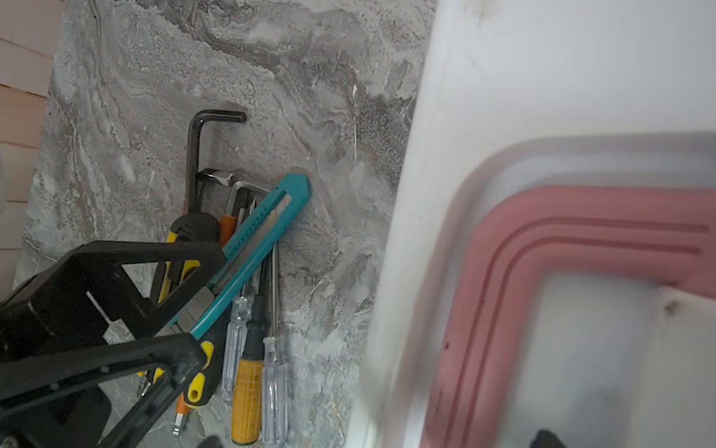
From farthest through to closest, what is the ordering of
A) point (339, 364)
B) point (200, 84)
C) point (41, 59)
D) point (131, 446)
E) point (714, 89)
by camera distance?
1. point (41, 59)
2. point (200, 84)
3. point (339, 364)
4. point (131, 446)
5. point (714, 89)

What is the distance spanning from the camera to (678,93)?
80 mm

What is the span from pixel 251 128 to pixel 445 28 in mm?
240

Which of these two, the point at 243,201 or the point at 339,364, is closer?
the point at 339,364

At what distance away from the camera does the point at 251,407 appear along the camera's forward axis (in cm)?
28.5

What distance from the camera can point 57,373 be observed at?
0.146m

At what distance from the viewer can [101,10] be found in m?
0.438

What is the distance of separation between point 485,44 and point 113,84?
1.428 ft

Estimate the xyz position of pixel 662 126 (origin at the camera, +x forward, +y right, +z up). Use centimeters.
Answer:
(8.1, 6.2, 1.9)

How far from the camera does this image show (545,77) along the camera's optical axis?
0.092 meters

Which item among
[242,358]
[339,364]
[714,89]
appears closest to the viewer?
[714,89]

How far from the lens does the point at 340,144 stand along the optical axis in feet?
0.905

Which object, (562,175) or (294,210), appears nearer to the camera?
(562,175)

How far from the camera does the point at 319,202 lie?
0.931 feet

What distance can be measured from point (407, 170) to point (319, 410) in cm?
21.7

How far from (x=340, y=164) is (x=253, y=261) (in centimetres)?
8.9

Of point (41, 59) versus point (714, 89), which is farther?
point (41, 59)

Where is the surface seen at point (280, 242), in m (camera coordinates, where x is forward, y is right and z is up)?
(0.300, -0.057, -0.013)

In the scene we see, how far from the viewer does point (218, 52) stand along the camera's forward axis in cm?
34.2

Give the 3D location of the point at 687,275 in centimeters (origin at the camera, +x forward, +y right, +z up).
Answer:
(7.8, 6.6, -1.0)

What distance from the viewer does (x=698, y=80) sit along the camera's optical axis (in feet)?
0.257

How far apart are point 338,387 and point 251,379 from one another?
6.4 centimetres

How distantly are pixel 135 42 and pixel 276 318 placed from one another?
0.300 m
